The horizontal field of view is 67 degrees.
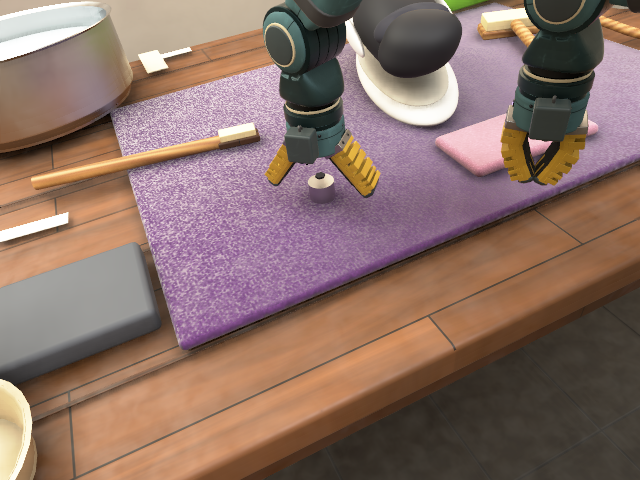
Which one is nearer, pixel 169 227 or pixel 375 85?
pixel 169 227

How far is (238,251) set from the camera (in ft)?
2.031

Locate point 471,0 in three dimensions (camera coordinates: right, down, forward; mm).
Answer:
(375, -592, 1207)

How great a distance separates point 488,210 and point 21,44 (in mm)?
1047

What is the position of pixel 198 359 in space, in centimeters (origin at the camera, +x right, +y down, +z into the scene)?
(-13.1, 12.9, 52.5)

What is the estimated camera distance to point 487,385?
127.4 centimetres

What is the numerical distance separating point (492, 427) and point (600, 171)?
2.491 feet

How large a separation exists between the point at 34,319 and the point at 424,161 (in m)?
0.548

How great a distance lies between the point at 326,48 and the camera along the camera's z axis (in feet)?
1.633

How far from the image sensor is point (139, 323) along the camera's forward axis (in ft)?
1.770

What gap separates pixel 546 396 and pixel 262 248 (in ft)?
3.187

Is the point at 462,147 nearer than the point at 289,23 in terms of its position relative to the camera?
No

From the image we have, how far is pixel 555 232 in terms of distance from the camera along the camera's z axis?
61.3cm

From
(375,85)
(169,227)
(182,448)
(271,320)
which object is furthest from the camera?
(375,85)

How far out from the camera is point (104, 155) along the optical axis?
88.4 cm

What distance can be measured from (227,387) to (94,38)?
0.734 m

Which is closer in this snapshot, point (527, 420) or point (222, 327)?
point (222, 327)

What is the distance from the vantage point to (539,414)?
1201 mm

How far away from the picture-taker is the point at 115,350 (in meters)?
0.546

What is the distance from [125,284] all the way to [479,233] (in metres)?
0.441

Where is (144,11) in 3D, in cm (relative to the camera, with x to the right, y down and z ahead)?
(-65.0, -84.6, 180.8)

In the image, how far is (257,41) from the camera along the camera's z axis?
4.088 ft

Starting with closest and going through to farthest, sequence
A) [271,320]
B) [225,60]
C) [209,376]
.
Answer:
[209,376] → [271,320] → [225,60]
